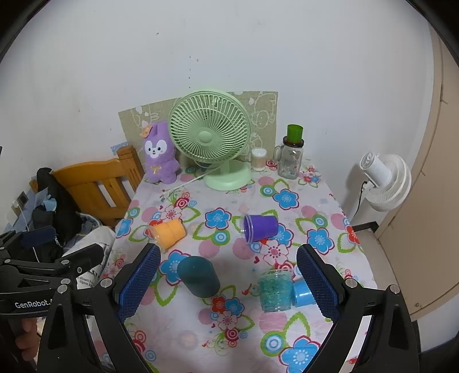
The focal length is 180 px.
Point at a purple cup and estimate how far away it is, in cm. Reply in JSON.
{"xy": [260, 228], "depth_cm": 39.5}
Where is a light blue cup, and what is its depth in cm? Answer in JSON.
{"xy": [301, 293], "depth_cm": 27.6}
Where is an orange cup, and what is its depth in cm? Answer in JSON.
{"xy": [169, 234], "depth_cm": 40.7}
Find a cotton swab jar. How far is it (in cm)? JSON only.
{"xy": [259, 159], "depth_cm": 62.7}
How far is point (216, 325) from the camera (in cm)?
28.7
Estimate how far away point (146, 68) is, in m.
0.441
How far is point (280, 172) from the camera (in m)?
0.618
